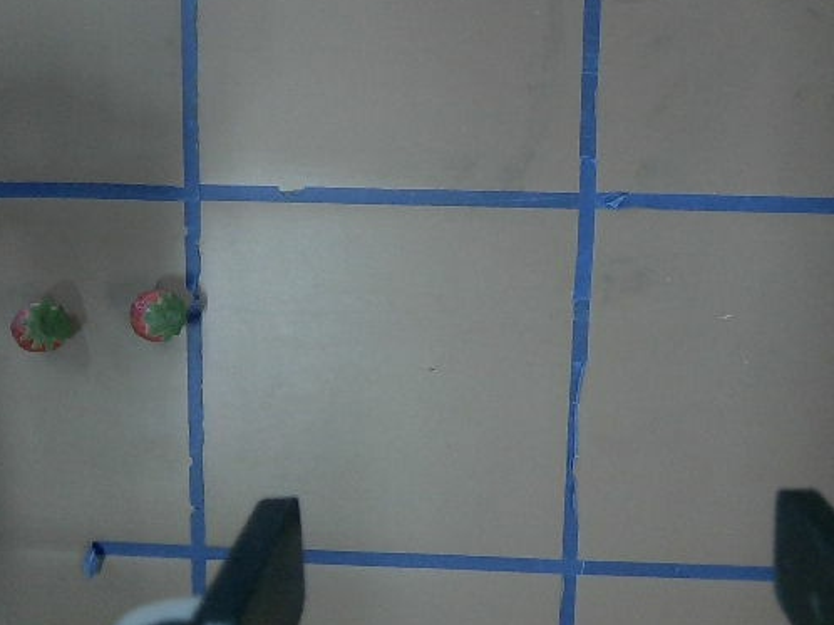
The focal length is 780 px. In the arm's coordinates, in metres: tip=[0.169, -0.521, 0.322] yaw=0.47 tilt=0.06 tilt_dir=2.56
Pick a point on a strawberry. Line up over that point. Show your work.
Strawberry: at (158, 312)
Where the gripper would land: (514, 297)
Error right in the picture ~ -0.211 m
Error up in the picture ~ -0.003 m
Picture right, in the arm's axes = (cos(yaw), sin(yaw)) = (cos(0.47), sin(0.47)) = (0.892, 0.453)
Picture up, in the arm's axes = (-sin(yaw), cos(yaw)) = (-0.453, 0.892)
Move = error right * picture right + error up * picture up = -0.211 * (0.892, 0.453) + (-0.003) * (-0.453, 0.892) = (-0.187, -0.098) m
New position = tip + move = (0.169, -0.521) + (-0.187, -0.098) = (-0.018, -0.619) m
Length of the move = sqrt((-0.187)**2 + (-0.098)**2) = 0.211 m
Lined up to begin with (within 0.02 m)? 0.211 >= 0.02, so no
